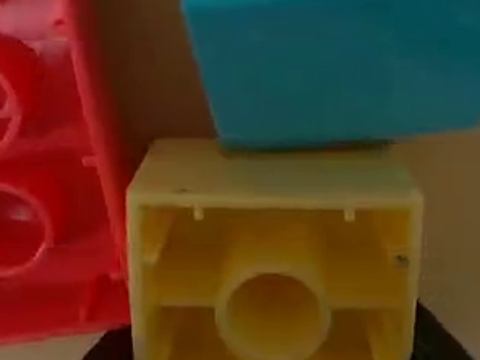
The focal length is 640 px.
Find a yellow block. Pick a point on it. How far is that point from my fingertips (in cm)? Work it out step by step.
Where the fingertips would meet: at (271, 328), depth ≈ 9.5 cm
Yellow block: at (274, 177), depth ≈ 7.6 cm
Ahead = object depth - fingertip depth = 7.6 - 9.5 = -1.9 cm
Right of the fingertips ≈ 0.0 cm
Down from the fingertips ≈ -2.5 cm
Distance = √(ahead² + right² + down²) = √((-1.9)² + 0.0² + (-2.5)²) = 3.1 cm
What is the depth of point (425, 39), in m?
0.062
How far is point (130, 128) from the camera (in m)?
0.092
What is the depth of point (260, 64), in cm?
6.6
